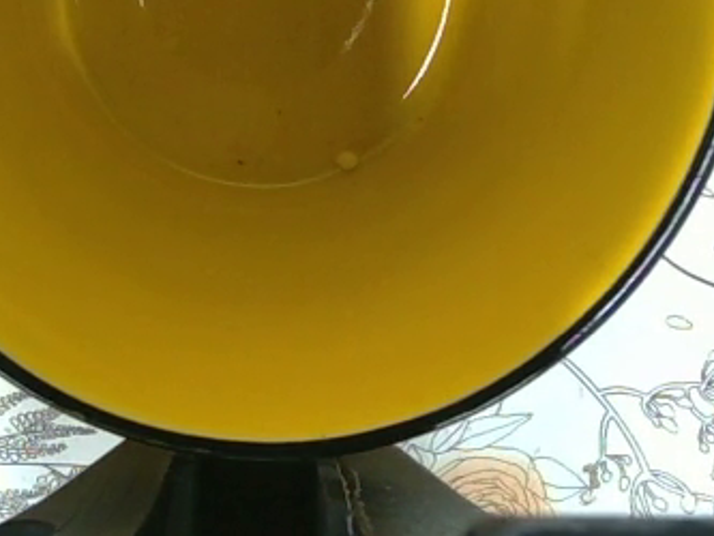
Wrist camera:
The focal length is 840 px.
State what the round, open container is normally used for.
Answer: It is normally used for holding food or drink.
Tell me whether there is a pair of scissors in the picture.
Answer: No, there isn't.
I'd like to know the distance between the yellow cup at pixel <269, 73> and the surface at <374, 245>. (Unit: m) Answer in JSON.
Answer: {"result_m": 0.052}
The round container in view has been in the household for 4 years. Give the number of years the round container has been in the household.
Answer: 4 years
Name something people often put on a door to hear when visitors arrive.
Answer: A doorbell
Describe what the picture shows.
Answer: A close view into a round, glossy yellow container with a dark rim, over a white surface printed with flowers and leaves, with dark gripper parts at the bottom edge.
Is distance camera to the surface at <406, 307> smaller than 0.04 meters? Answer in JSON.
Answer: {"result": false}
